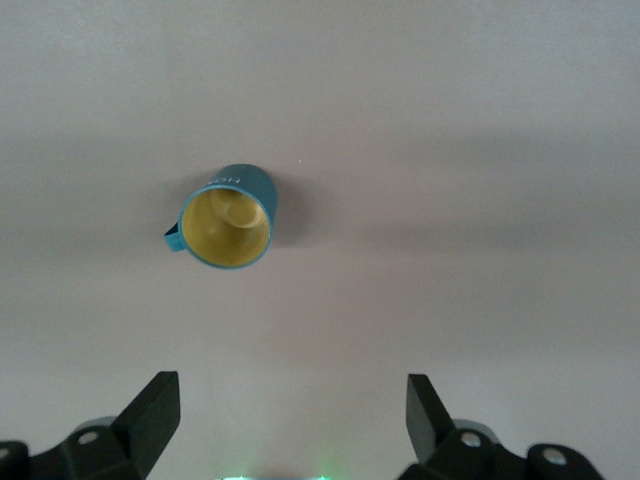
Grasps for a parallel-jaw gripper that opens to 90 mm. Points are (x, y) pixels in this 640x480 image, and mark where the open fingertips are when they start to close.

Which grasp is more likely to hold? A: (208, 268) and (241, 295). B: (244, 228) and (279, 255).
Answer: B

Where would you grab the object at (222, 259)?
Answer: [[214, 169], [277, 241]]

